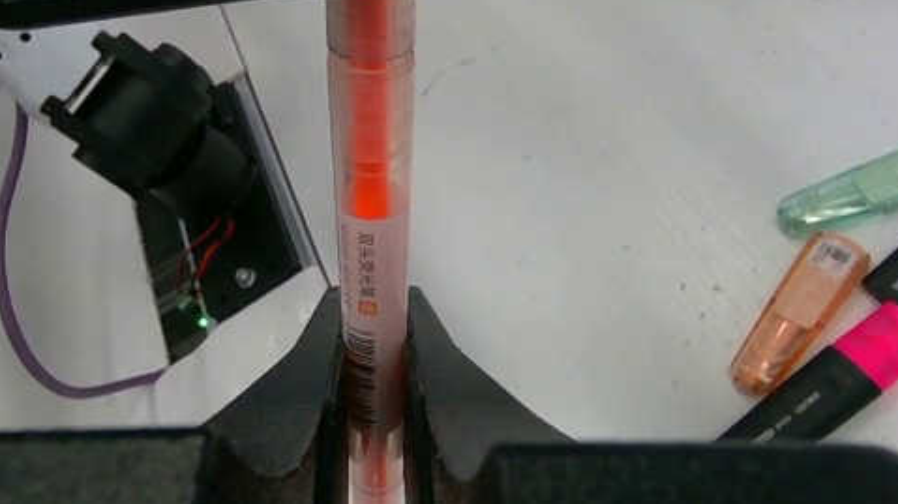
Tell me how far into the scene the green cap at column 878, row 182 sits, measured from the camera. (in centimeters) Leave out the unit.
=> 34.5
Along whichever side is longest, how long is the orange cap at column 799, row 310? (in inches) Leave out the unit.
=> 3.4
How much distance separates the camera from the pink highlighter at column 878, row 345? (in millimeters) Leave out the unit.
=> 311
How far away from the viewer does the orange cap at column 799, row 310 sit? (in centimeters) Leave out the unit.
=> 33.4
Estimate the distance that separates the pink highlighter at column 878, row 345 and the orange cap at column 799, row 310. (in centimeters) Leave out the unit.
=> 3.3
